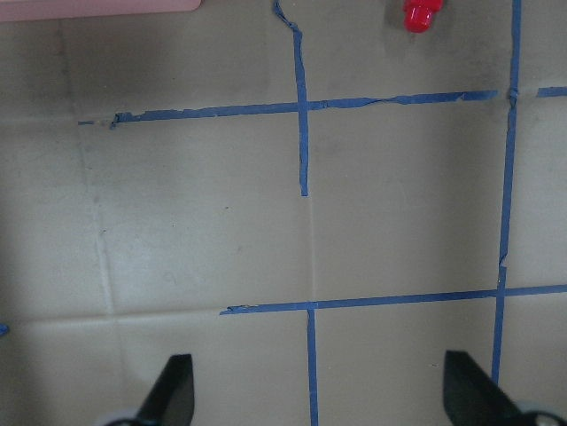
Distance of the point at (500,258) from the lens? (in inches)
Around 19.9 in.

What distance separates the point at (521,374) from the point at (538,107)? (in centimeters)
Around 34.0 cm.

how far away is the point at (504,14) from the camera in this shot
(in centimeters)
Around 44.6 cm.

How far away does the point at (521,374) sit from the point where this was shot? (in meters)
Around 0.540 m.

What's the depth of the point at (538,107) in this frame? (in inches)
Around 18.4 in.

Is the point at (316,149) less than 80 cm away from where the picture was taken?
Yes.

